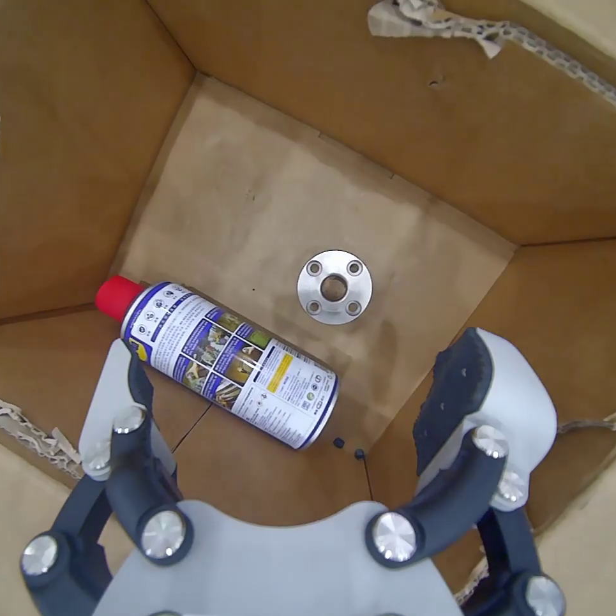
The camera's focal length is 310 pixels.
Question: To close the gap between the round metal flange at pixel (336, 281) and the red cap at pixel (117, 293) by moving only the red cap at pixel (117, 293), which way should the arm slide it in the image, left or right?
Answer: right

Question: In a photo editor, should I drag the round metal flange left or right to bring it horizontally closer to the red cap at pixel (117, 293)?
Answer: left

